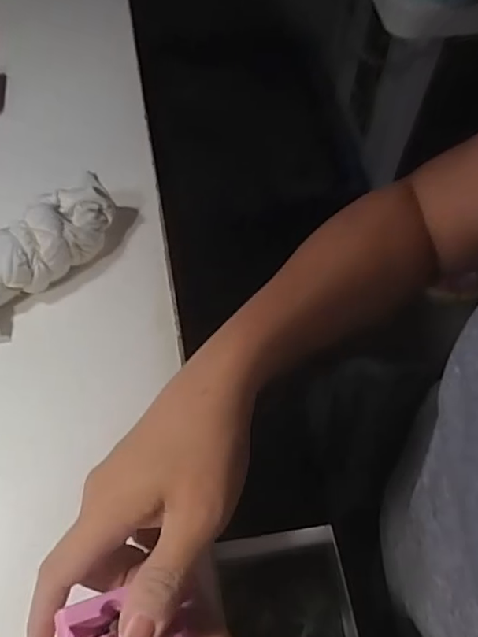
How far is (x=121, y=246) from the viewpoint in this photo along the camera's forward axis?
44.9 cm

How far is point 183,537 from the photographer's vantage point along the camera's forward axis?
23.4cm

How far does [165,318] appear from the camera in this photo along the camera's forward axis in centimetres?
42.0

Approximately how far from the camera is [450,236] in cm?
36.4

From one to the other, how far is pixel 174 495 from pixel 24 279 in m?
0.216

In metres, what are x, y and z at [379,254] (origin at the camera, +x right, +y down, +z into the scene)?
(0.084, -0.036, 0.359)

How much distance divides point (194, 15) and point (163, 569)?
1.170 metres

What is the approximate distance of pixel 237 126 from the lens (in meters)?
1.364

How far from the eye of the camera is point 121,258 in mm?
440

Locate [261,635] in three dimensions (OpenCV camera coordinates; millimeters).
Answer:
(14, 213, 366)

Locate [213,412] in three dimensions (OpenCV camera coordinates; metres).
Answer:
(-0.013, 0.044, 0.260)

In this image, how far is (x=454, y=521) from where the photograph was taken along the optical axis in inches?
13.58

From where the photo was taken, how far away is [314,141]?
1.353 meters

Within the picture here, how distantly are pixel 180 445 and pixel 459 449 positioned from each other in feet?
0.489

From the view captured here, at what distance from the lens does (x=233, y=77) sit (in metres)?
1.335

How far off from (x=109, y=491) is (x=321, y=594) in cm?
21.1
